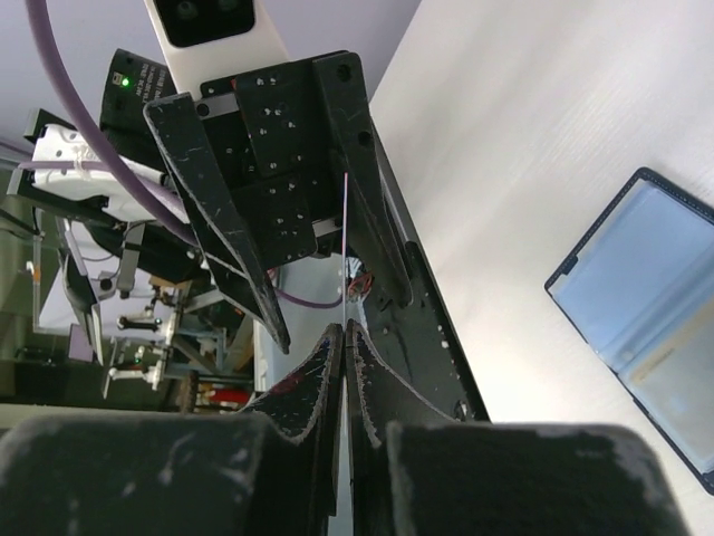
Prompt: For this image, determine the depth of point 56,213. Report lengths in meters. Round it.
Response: 0.46 m

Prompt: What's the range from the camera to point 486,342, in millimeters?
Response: 372 mm

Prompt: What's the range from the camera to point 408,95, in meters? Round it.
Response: 0.59 m

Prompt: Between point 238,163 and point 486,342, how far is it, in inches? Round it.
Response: 10 in

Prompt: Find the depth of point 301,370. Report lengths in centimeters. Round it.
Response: 10 cm

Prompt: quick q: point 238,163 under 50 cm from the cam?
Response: yes

